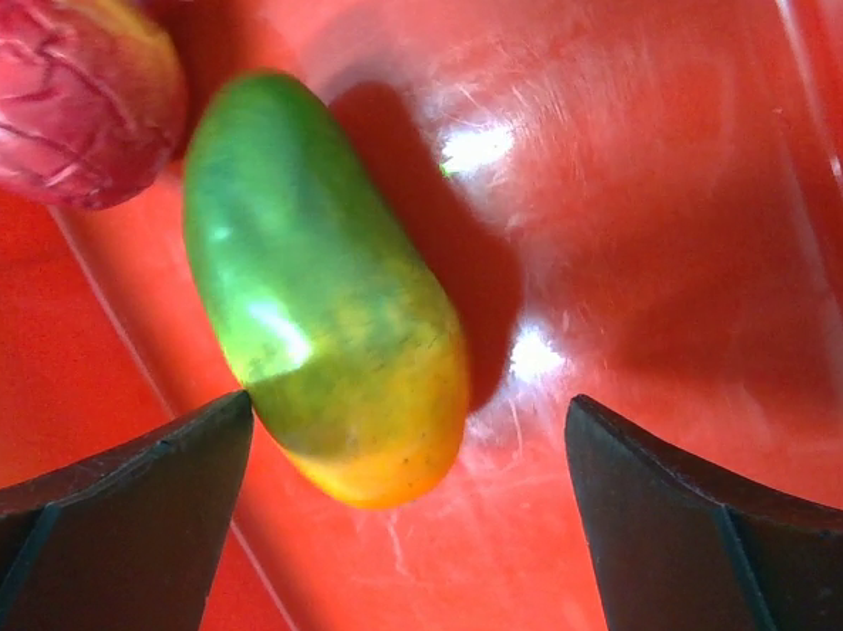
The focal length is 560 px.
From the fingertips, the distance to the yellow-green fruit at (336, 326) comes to 3.2 centimetres.
